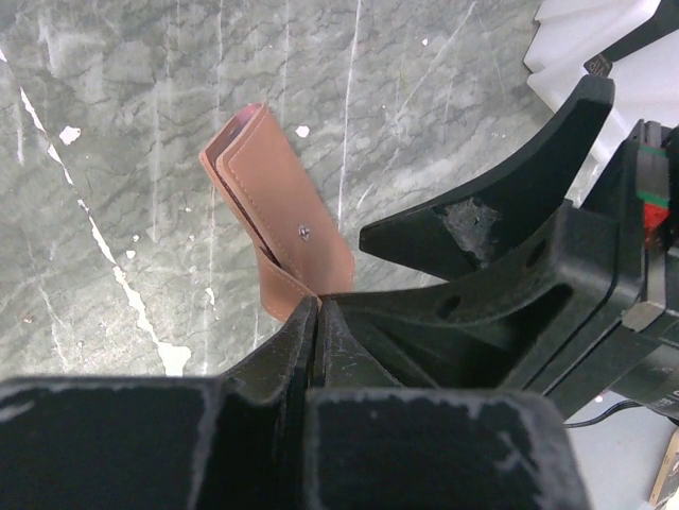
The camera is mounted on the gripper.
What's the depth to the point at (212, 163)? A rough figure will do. 154 millimetres
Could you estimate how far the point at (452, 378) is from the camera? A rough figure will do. 143 millimetres
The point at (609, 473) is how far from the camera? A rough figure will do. 577 millimetres
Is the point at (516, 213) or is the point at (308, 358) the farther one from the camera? the point at (516, 213)
